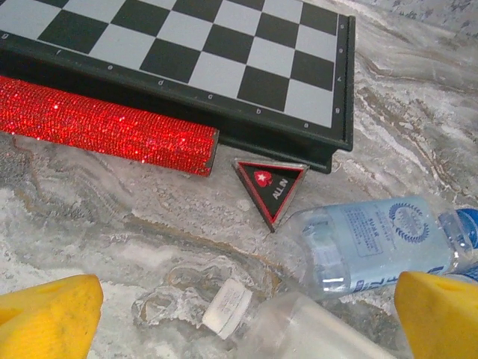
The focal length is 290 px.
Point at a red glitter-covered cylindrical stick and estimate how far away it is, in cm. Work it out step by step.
Location: (40, 112)
Endpoints: (98, 151), (110, 103)
Apparent span = √((110 - 98)² + (151 - 103)²) = 49 px
Physical span ≈ 3.6 cm
Depth = focal length × physical span / apparent span = 290 × 3.6 / 49 = 21.3 cm
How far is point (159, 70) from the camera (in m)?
0.230
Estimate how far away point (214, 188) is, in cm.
23.9
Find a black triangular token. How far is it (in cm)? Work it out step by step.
Location: (271, 182)
Endpoints: (235, 170), (291, 199)
Apparent span = √((291 - 235)² + (199 - 170)²) = 63 px
Physical span ≈ 5.2 cm
Depth = focal length × physical span / apparent span = 290 × 5.2 / 63 = 23.9 cm
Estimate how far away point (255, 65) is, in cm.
25.3
